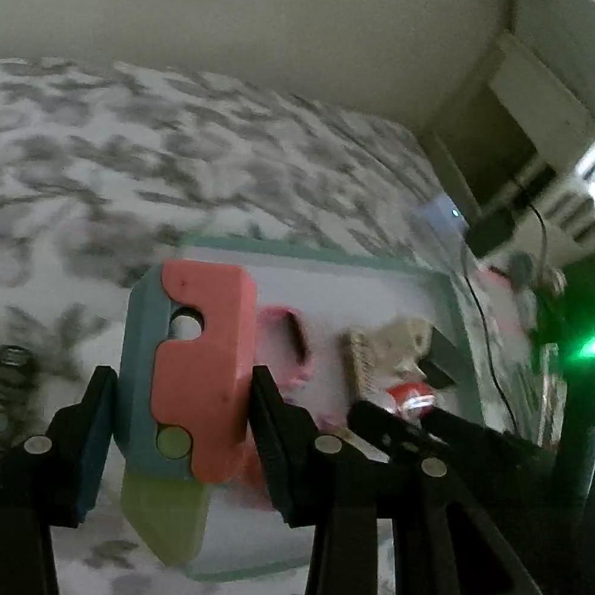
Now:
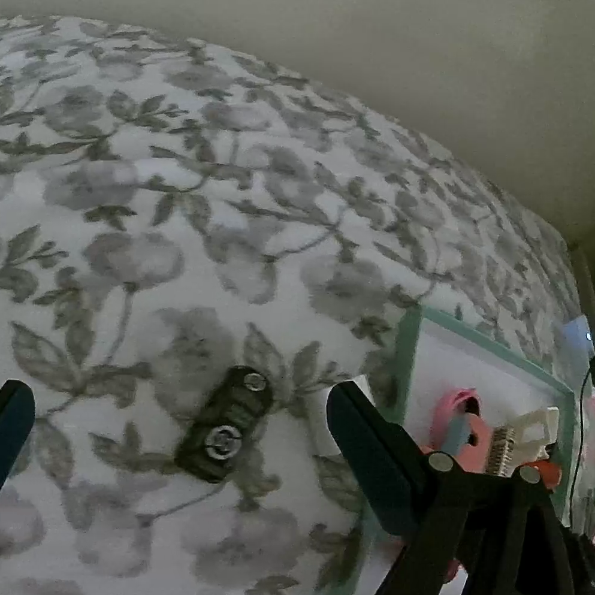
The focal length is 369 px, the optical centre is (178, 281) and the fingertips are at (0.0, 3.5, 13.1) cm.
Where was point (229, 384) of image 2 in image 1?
out of view
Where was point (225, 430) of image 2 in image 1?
out of view
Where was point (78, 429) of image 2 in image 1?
out of view
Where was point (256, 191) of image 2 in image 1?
[8, 184]
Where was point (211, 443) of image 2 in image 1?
out of view
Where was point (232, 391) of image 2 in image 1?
out of view
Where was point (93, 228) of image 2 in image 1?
out of view
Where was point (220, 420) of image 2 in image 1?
out of view
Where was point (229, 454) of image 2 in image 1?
out of view
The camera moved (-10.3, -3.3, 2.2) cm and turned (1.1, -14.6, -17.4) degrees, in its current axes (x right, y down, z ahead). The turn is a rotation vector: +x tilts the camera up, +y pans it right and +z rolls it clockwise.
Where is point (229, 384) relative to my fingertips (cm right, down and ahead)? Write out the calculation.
Same point in image 1: out of view, so can't triangulate
Estimated depth: about 20.7 cm
Right of the camera: about 3.0 cm
Down from the camera: about 6.0 cm
From the fingertips = (right, down, depth) - fingertips = (3.0, 6.0, 20.7) - (0.0, 3.5, 13.1) = (3.0, 2.5, 7.6) cm
Between the fingers? no
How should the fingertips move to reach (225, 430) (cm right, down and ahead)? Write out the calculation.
Same point in image 1: out of view, so can't triangulate
Estimated depth: about 18.5 cm
Right of the camera: about 2.5 cm
Down from the camera: about 8.0 cm
From the fingertips = (right, down, depth) - fingertips = (2.5, 8.0, 18.5) - (0.0, 3.5, 13.1) = (2.5, 4.5, 5.4) cm
Between the fingers? no
